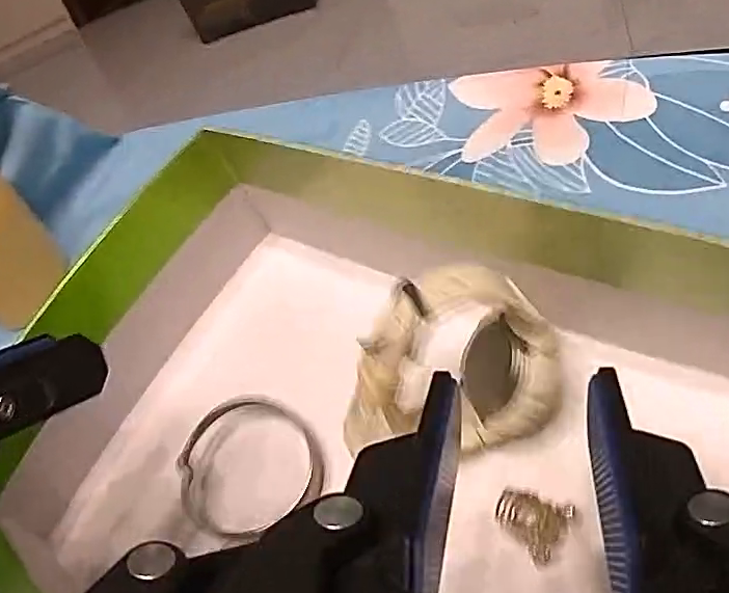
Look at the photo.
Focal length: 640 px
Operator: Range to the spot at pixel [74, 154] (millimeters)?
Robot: 434 mm
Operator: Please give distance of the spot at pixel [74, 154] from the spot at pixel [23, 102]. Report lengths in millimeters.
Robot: 56 mm
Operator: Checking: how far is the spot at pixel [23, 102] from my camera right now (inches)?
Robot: 15.8 in
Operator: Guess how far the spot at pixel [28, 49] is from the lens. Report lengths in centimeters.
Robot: 247.0 cm
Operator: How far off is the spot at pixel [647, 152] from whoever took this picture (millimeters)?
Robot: 274 mm
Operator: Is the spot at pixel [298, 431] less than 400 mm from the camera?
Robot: Yes
